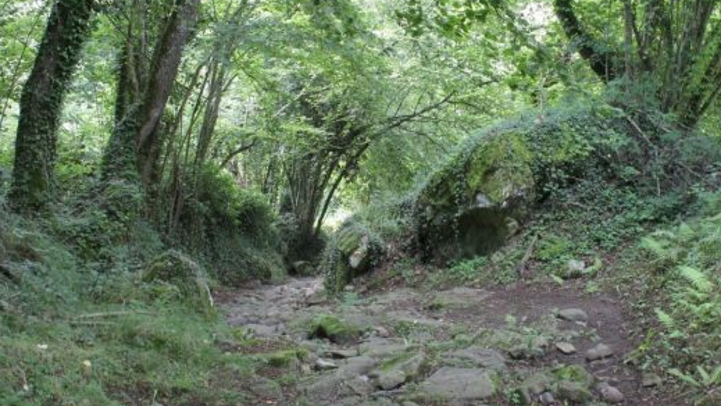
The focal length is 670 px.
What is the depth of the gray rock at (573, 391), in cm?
494.5
